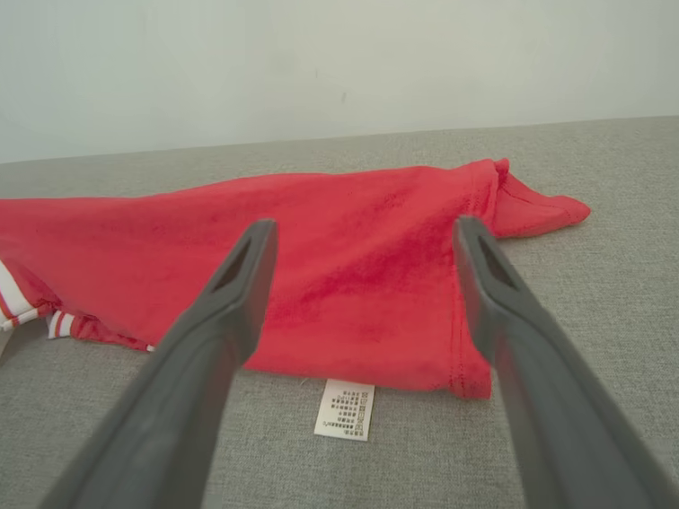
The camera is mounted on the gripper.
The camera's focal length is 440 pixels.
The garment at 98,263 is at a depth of 27.4 centimeters.
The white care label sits 21.6 centimeters from the camera.
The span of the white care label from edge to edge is 2.5 centimeters.
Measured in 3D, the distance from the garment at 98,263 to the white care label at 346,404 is 18.4 centimeters.
